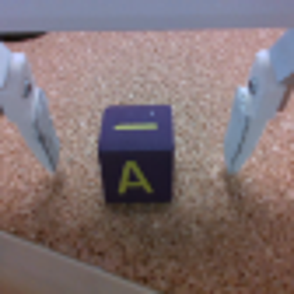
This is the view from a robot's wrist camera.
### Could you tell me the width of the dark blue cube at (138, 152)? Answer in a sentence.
A gripper closing on the dark blue cube at (138, 152) needs an opening of about 3.2 centimeters.

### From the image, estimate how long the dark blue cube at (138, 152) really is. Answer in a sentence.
The longest side of the dark blue cube at (138, 152) is approximately 4.6 centimeters.

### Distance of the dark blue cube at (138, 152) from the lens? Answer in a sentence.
In camera coordinates, the dark blue cube at (138, 152) has a depth of 16.2 centimeters.

